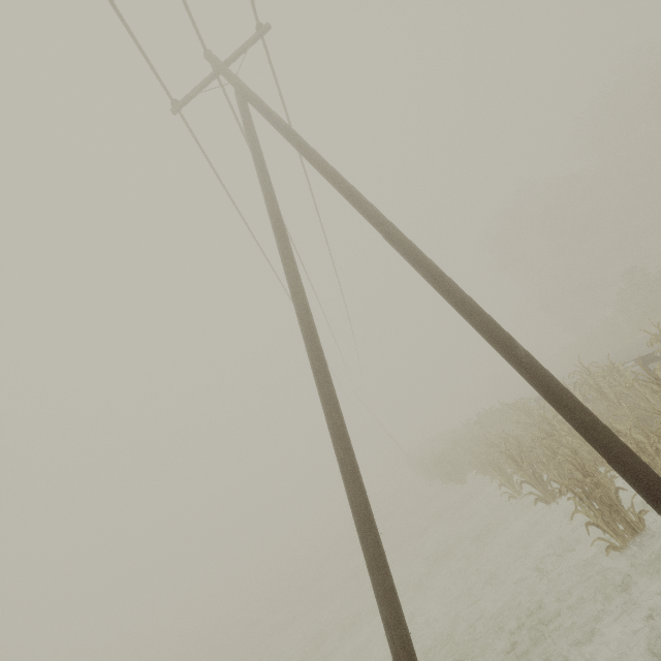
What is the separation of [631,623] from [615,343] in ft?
84.1

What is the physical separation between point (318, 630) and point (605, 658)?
12559 mm

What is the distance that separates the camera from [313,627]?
14.3 m

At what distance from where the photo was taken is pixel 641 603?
16.0 feet

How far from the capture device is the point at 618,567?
577cm

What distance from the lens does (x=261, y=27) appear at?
756 centimetres

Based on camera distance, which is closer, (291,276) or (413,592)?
(291,276)

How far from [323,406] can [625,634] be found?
5304 millimetres

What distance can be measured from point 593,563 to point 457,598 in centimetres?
370

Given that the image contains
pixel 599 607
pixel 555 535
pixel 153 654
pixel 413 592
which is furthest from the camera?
pixel 153 654

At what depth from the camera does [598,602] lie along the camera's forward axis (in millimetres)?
5406

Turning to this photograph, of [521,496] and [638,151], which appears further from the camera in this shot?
[638,151]

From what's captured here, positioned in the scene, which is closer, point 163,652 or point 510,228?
point 510,228

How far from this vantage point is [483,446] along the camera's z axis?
15031mm

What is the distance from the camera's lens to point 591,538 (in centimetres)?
694

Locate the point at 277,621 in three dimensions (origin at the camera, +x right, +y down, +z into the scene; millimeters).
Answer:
(-3214, 17566, 19969)

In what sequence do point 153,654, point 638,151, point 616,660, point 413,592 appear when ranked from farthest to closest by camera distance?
point 153,654
point 638,151
point 413,592
point 616,660

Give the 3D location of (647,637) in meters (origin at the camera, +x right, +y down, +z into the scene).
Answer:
(4.22, 4.09, 4.40)

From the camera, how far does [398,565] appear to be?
46.0 ft
